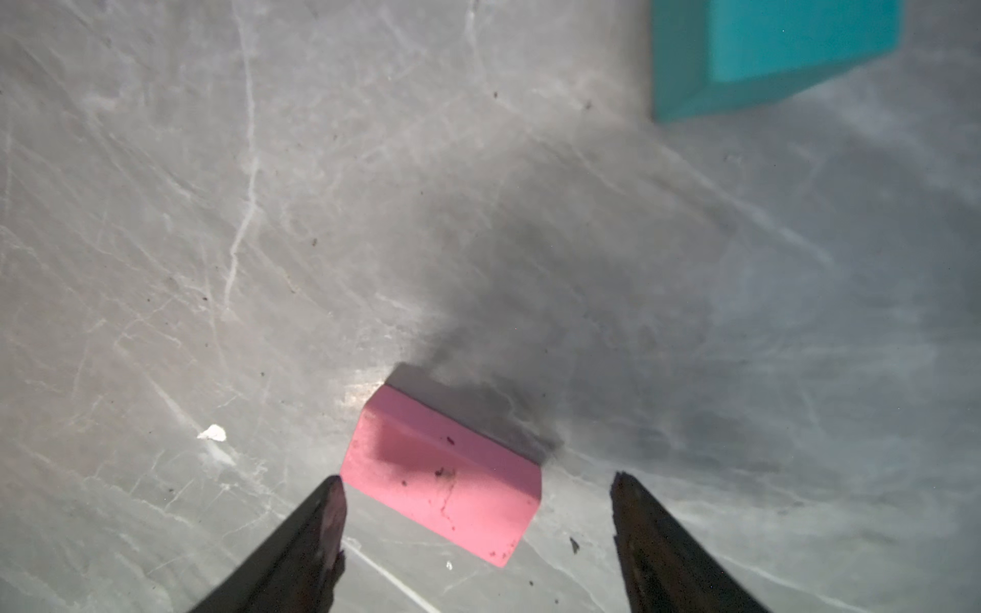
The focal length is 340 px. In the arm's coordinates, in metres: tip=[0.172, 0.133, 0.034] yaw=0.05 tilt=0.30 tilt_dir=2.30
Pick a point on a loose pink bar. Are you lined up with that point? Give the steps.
Loose pink bar: pixel (441, 473)
Going straight down, the gripper lands at: (482, 467)
Error right in the picture ≈ -0.012 m
Error up in the picture ≈ -0.002 m
Picture right, in the arm's axes = (cos(yaw), sin(yaw)) = (cos(0.05), sin(0.05)) = (0.999, 0.050)
Picture up, in the arm's axes = (-sin(yaw), cos(yaw)) = (-0.050, 0.999)
Move = error right · picture right + error up · picture up = -0.012 · (0.999, 0.050) + (-0.002) · (-0.050, 0.999) = (-0.012, -0.003) m
Goal = tip + move = (0.172, 0.133) + (-0.012, -0.003) = (0.160, 0.130) m
Distance to move = √((-0.012)² + (-0.003)²) = 0.012 m
Lined up (within 0.02 m)? 0.012 < 0.02, so yes
